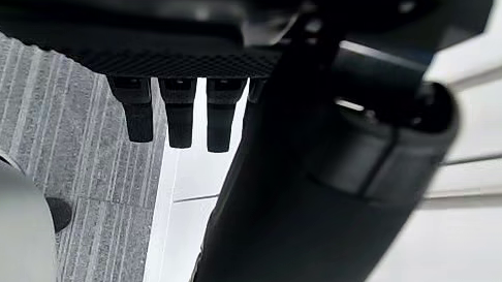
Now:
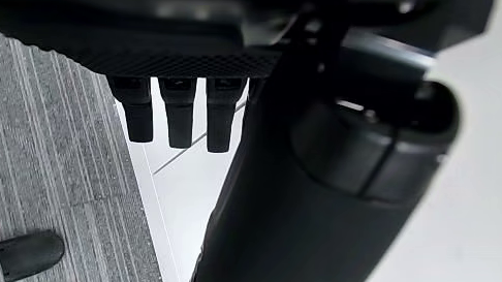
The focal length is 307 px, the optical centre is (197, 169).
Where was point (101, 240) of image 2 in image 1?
[102, 240]
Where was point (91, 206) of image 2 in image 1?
[106, 205]
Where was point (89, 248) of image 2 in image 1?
[88, 243]
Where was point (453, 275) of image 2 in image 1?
out of view
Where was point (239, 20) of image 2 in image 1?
on the gripper
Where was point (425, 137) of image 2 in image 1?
on the gripper
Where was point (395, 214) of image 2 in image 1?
on the gripper
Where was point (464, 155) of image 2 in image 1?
out of view
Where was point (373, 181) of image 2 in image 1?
on the gripper
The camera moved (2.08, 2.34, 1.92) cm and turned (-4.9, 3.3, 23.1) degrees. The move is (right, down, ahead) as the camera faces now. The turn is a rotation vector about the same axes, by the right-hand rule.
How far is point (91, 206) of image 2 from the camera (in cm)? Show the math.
Match in image 1: (106, 205)
Lens distortion: small
With the camera's turn undone = (106, 205) rotated by (4.9, -3.3, -23.1) degrees = (105, 216)
Parallax in x = 105 − 91 = 14 px
Pixels from centre = 105 − 197 = -92 px
Depth = (focal length × move right − pixels from centre × move ahead) / parallax = (307 × 2.08 − (-92) × 1.92) / 14 = (638.56 − (-176.64)) / 14 = 815.2 / 14 = 58.2 cm
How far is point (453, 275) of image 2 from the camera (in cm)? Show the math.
Match in image 1: out of view, so can't triangulate
Depth ≈ 16.3 cm
